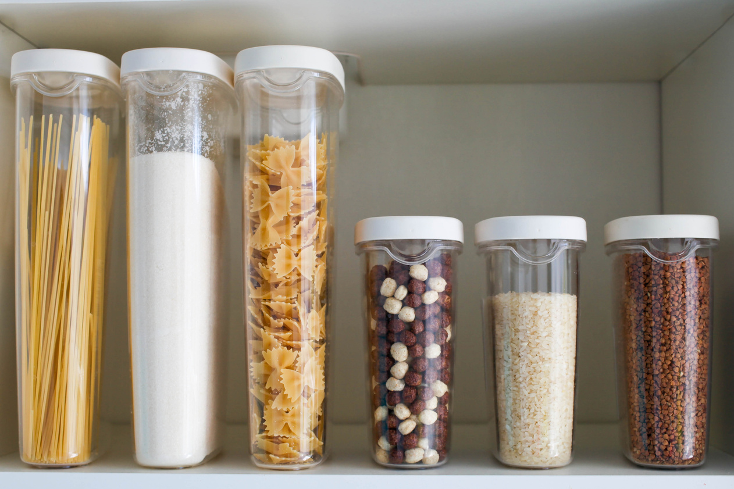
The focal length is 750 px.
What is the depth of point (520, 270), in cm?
55.0
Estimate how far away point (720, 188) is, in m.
0.596
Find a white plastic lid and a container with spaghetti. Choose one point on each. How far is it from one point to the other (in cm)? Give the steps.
White plastic lid: pixel (661, 227), depth: about 53.0 cm
Container with spaghetti: pixel (61, 246), depth: about 54.0 cm
Offset in the image plane: about 43.1 cm
Depth offset = 54.0 - 53.0 = 1.0 cm
Distance = sqrt(offset in the image plane^2 + depth offset^2) = sqrt(43.1^2 + 1.0^2) = 43.1 cm
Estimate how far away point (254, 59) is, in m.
0.542
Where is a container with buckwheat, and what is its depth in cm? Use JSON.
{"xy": [663, 336], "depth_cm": 52.6}
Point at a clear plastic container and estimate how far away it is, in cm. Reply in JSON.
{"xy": [288, 245], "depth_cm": 52.9}
